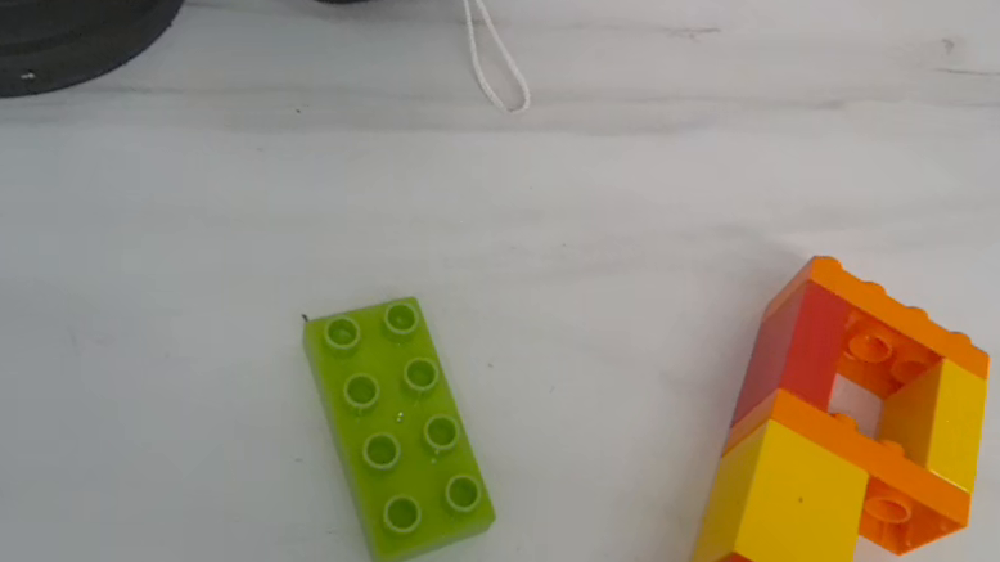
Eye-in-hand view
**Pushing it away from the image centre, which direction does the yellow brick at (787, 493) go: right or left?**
Right.

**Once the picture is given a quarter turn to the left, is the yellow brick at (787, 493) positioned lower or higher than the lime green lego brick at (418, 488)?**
Higher.

